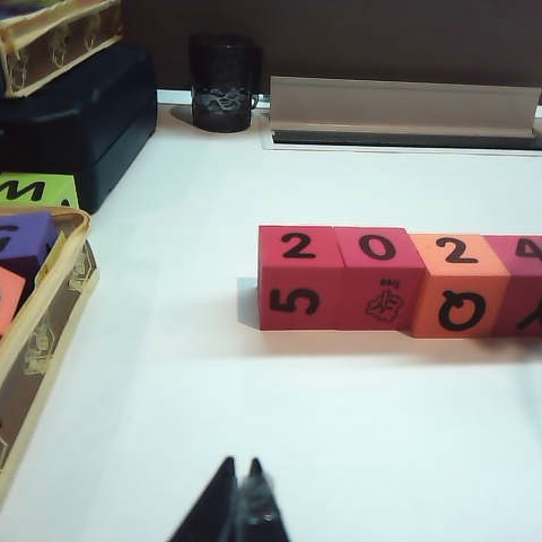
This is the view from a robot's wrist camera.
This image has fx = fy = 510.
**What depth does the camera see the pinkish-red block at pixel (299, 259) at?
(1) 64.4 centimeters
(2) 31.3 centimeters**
2

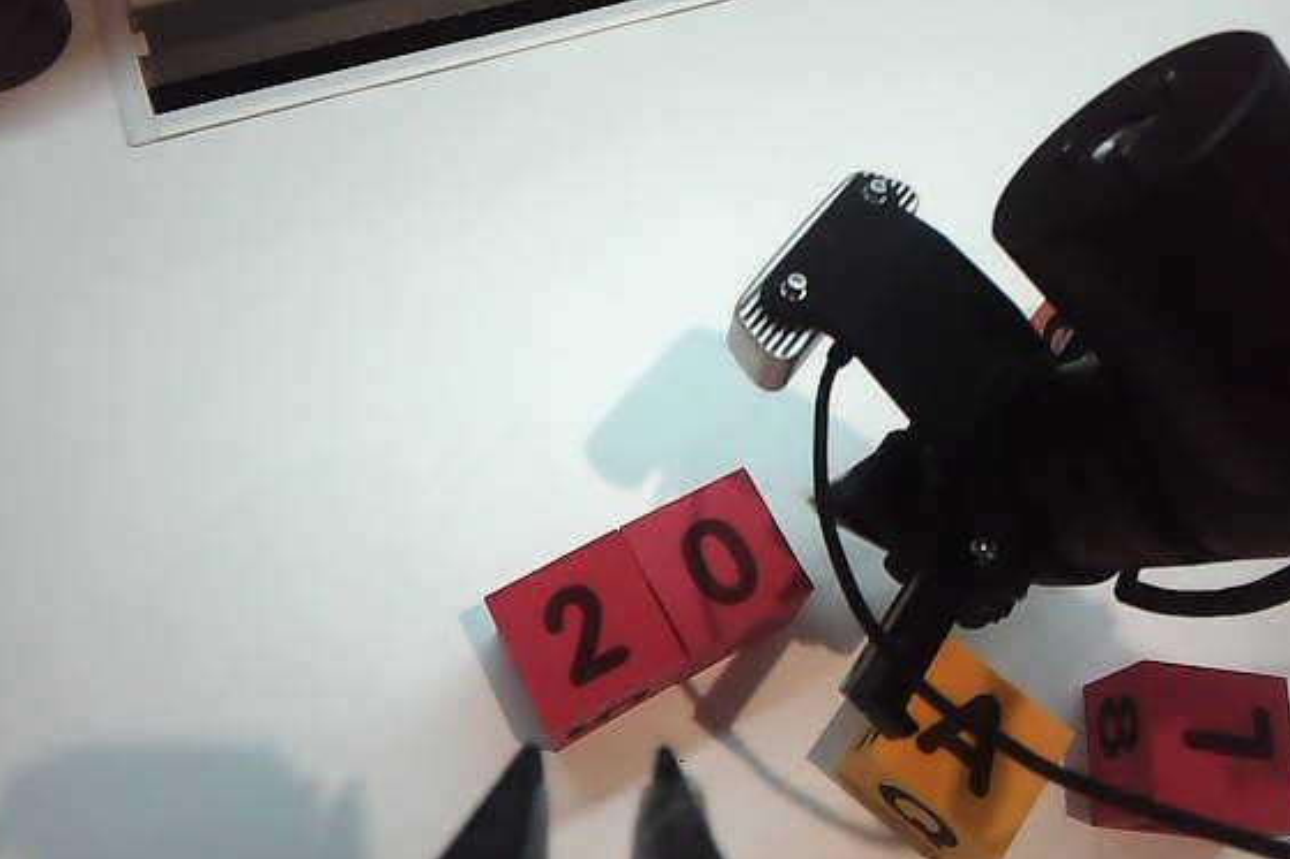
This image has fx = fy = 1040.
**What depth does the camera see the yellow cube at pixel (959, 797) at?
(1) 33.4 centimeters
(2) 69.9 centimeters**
1

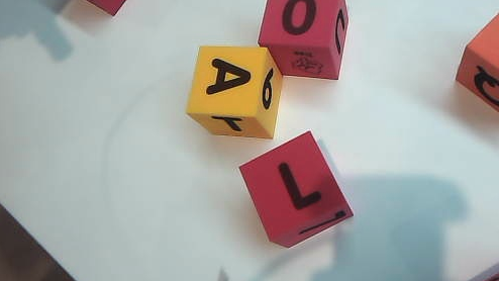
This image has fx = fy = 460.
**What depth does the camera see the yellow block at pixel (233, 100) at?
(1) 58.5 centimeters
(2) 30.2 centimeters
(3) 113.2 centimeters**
2

